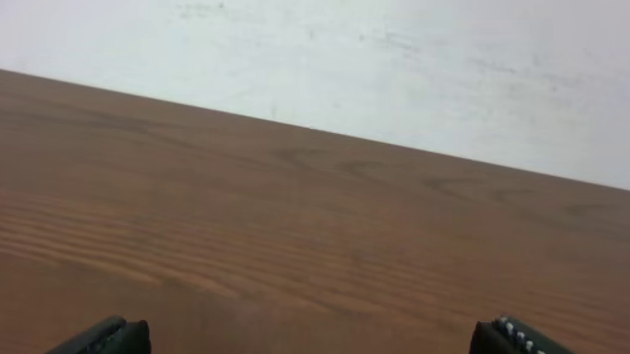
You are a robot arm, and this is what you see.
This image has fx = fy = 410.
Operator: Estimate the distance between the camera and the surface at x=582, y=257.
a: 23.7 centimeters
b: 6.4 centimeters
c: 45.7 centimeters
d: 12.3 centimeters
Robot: c
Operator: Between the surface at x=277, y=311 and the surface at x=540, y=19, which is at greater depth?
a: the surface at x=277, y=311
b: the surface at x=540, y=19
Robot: b
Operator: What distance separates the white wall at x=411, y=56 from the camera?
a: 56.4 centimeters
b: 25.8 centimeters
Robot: a
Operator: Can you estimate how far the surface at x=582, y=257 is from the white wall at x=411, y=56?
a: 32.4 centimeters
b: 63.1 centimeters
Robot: a
